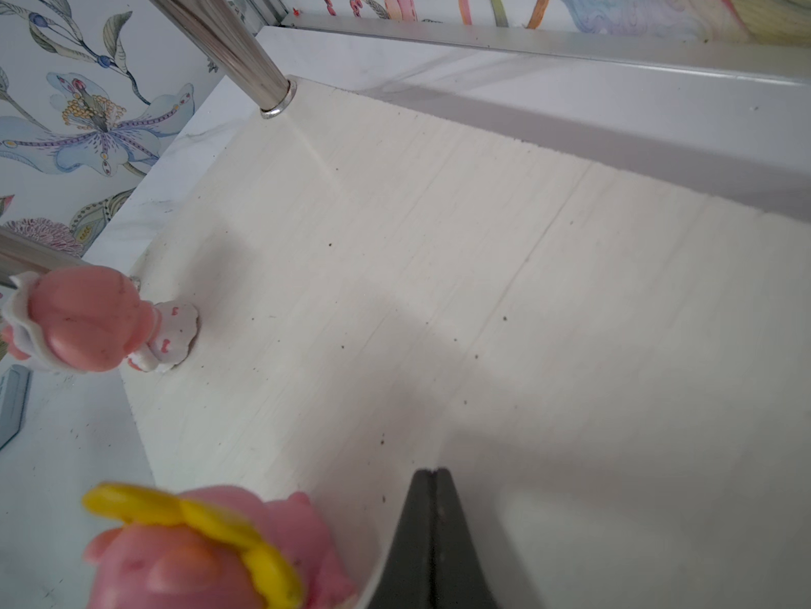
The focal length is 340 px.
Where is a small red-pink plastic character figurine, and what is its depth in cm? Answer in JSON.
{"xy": [80, 321], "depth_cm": 13.1}
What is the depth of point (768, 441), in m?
0.072
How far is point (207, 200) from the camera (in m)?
0.224
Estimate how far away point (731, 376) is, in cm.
7.9
